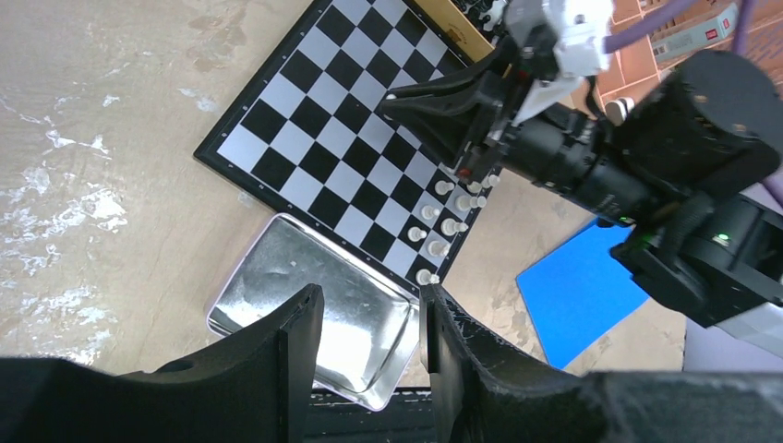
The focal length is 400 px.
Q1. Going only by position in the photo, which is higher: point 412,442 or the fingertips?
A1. The fingertips

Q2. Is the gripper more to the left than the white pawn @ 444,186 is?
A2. Yes

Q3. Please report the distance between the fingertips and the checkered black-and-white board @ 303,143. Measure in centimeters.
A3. 26.9

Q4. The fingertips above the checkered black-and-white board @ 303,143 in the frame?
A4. No

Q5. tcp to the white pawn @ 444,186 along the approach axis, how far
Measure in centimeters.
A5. 25.4

